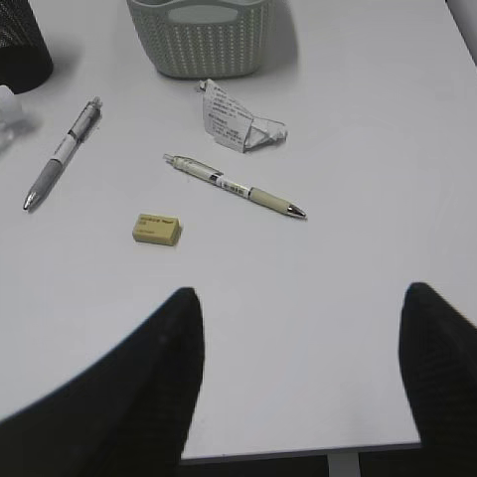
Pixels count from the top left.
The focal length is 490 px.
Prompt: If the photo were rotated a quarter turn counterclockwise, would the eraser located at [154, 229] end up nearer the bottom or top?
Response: bottom

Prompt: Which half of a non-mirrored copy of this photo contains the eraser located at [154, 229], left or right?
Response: left

